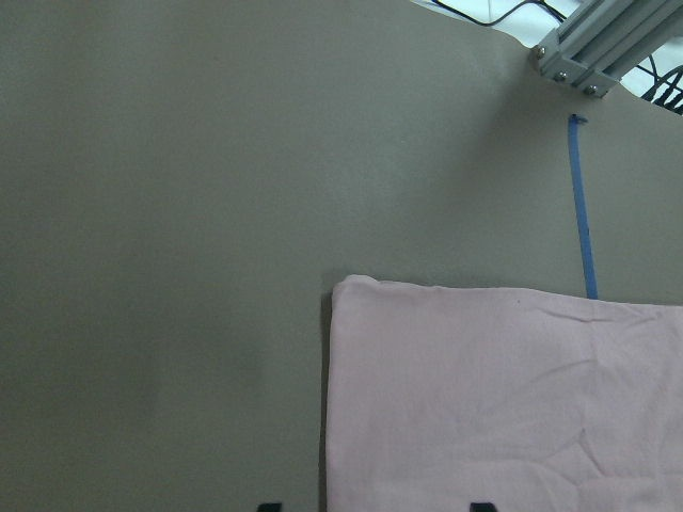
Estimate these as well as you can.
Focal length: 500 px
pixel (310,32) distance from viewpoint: 33.6 cm
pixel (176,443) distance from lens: 22.0 cm
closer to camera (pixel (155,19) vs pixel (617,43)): pixel (155,19)
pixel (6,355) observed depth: 20.9 cm
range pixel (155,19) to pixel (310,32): 9.9 cm
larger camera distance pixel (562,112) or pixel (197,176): pixel (562,112)
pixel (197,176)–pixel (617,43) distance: 32.3 cm
